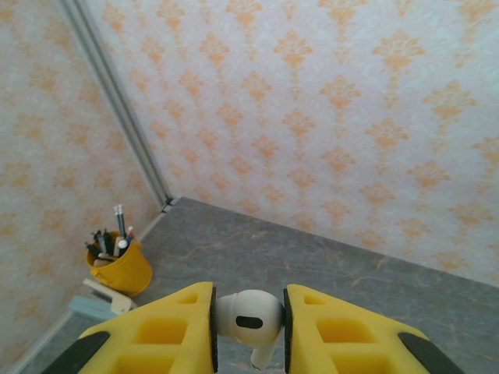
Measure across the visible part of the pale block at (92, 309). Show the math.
Actual span ~ 3.5 cm
Edges: (90, 317), (95, 299)
Span in pixels = sqrt((95 - 90)**2 + (317 - 299)**2) = 19 px
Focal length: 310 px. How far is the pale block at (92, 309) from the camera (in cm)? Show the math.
Depth = focal length * actual span / span in pixels = 310 * 3.5 / 19 = 57.1 cm
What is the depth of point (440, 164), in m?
0.45
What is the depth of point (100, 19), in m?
0.59
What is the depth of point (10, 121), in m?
0.54
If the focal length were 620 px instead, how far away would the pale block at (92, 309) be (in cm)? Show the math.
Depth = focal length * actual span / span in pixels = 620 * 3.5 / 19 = 114.2 cm
